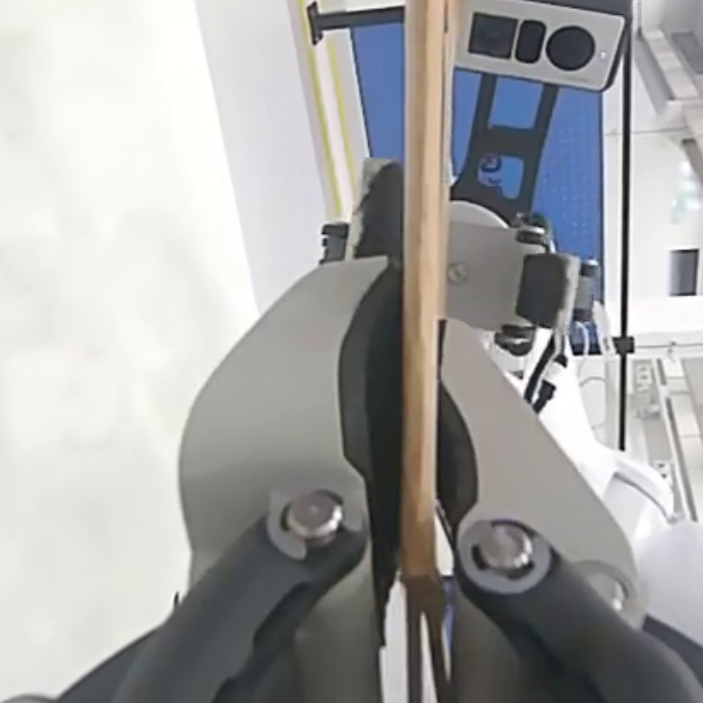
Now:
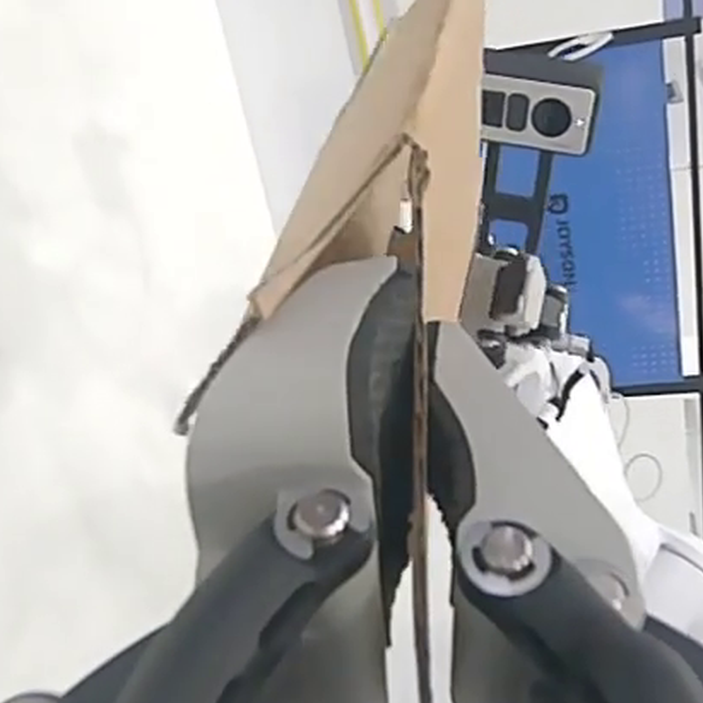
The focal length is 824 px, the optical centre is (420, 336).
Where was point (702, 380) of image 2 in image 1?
[623, 342]
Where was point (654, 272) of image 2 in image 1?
[580, 235]
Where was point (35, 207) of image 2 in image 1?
[0, 133]
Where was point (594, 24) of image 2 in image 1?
out of view
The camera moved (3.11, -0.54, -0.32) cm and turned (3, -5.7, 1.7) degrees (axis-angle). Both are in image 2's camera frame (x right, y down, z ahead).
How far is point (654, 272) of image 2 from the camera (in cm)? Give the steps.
In image 1: (580, 235)
Lens distortion: small
With the camera's turn undone = (580, 235) rotated by (-3, 5.7, -1.7) degrees = (663, 271)
Shift in x = 663 − 654 = 9 px, too small to triangulate
Depth by eye ≈ 317.9 cm
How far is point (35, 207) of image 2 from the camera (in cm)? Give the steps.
In image 1: (0, 133)
Lens distortion: too large to triangulate
Depth by eye ≈ 40.2 cm
